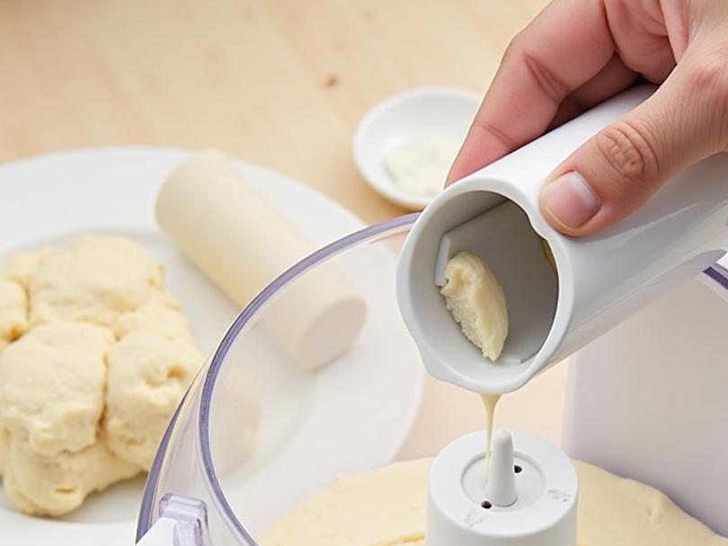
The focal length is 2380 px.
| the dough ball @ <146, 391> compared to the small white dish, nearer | the dough ball |
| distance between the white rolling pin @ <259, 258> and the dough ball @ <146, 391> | 8 cm |
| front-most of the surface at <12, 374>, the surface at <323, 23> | the surface at <12, 374> |
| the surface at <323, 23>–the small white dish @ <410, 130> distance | 8 cm |
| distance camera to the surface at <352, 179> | 98 cm |
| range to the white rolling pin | 90 cm |
